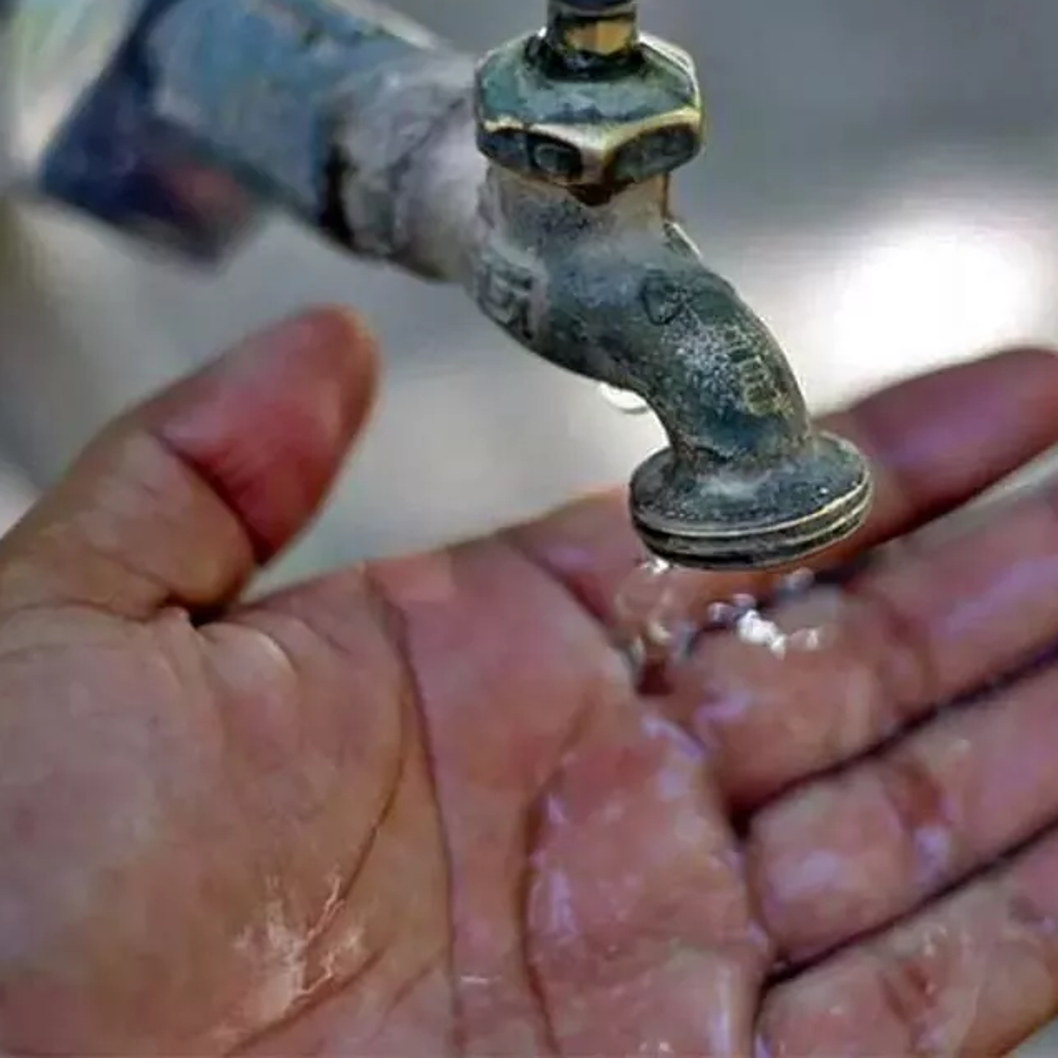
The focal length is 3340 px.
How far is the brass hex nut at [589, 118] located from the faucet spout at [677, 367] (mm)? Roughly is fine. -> 30 mm
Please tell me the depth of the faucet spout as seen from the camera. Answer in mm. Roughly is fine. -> 376 mm
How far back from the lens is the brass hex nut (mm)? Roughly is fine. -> 366 mm
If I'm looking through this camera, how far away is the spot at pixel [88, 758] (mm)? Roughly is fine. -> 407 mm
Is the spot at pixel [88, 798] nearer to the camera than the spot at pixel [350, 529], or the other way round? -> the spot at pixel [88, 798]
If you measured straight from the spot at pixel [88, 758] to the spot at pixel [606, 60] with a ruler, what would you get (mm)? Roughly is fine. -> 109 mm
